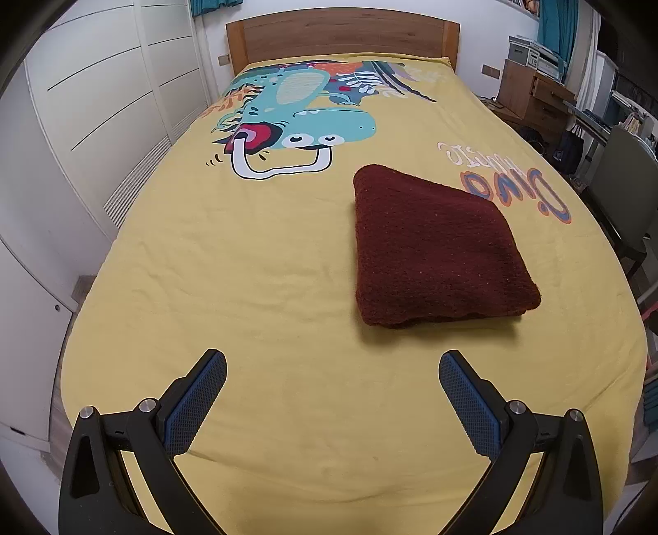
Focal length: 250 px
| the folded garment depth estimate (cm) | 29.2 |
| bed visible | yes |
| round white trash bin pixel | not in the image |
